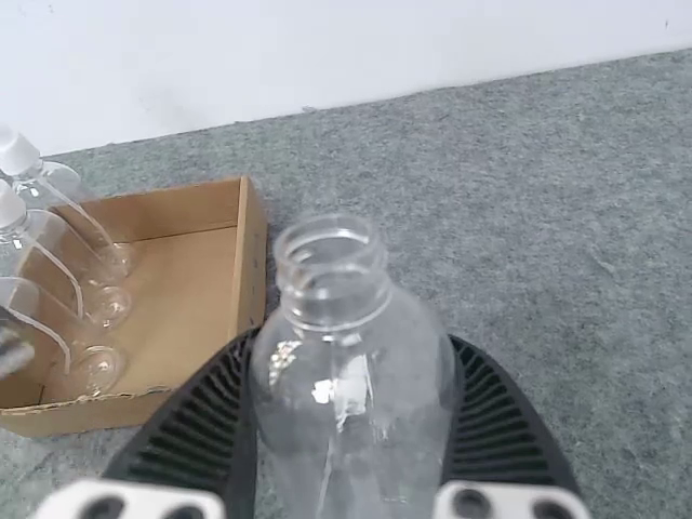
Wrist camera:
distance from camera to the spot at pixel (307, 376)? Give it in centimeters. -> Approximately 10.6 cm
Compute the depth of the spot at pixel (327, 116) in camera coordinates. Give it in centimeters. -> Approximately 49.9 cm
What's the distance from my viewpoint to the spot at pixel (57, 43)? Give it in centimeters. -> Approximately 43.4 cm
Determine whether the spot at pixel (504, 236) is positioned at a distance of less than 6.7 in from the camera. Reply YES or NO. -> NO
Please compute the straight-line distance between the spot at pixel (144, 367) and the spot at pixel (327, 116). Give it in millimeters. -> Approximately 296 mm
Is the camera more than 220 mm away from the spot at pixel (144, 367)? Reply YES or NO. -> YES
